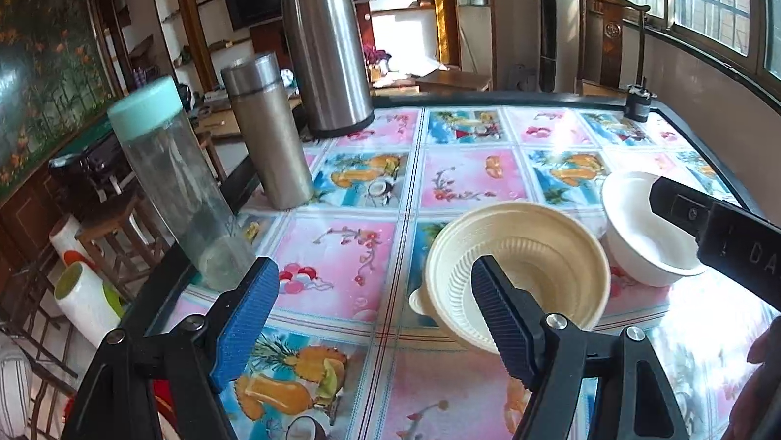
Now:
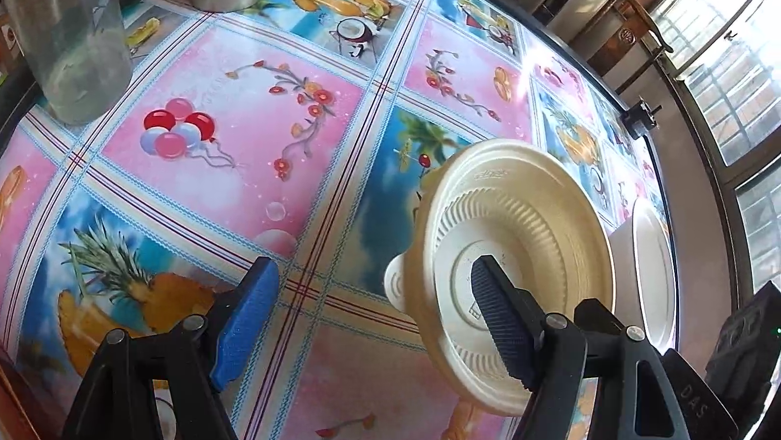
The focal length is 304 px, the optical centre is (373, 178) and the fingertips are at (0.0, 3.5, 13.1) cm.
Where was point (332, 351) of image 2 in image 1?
[409, 364]
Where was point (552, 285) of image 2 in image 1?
[567, 285]
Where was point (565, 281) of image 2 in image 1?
[575, 279]
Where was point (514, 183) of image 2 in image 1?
[501, 230]
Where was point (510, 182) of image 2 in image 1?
[497, 230]
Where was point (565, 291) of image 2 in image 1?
[577, 282]
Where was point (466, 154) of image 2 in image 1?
[449, 226]
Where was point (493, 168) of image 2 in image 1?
[477, 228]
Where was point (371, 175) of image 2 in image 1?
[412, 265]
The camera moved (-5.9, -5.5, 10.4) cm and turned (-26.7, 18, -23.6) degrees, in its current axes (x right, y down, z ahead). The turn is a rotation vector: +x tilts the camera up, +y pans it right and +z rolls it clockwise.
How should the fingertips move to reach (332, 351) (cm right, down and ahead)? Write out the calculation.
Match in image 1: (409, 364)
Lens distortion: too large to triangulate
Depth ≈ 12.4 cm
Right of the camera ≈ -1.9 cm
Down from the camera ≈ 8.0 cm
Offset = (right, down, depth) - fingertips = (-1.9, 8.0, 12.4) - (0.0, 3.5, 13.1) = (-1.9, 4.5, -0.7) cm
Between the fingers? no
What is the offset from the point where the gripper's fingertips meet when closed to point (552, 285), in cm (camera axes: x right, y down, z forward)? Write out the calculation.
Match in image 1: (567, 285)
Lens distortion: large, but it has little effect on this depth
Corrected for the turn = (567, 285) rotated by (26.7, -18, 23.6) degrees = (423, 176)
Shift in x = 423 - 552 = -129 px
Pixels from centre = 423 - 373 = 50 px
Depth = (focal length × move right - pixels from centre × move ahead) / shift = (304 × (-5.9) - 50 × 10.4) / (-129) = (-1793.6 - 520) / (-129) = -2313.6 / (-129) = 17.9 cm
Right of the camera ≈ 12.7 cm
Down from the camera ≈ 7.6 cm
Offset = (right, down, depth) - fingertips = (12.7, 7.6, 17.9) - (0.0, 3.5, 13.1) = (12.7, 4.1, 4.8) cm
Between the fingers? no
